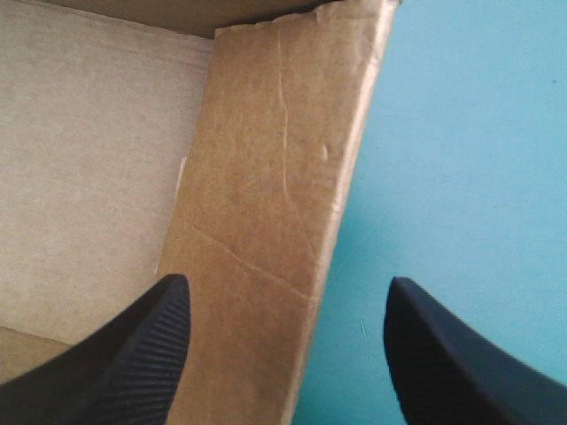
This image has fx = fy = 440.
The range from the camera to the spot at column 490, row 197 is 8.8in.
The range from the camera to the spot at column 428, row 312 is 3.8in.
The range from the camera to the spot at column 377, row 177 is 9.0in.
